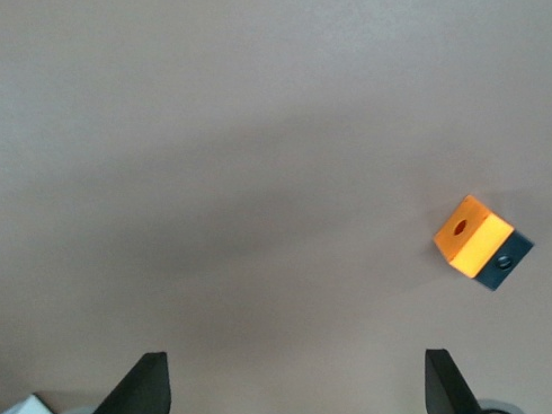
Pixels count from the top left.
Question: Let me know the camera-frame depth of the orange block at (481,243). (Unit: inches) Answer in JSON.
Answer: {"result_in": 18.7}

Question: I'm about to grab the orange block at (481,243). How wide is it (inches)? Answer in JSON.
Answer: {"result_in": 3.6}

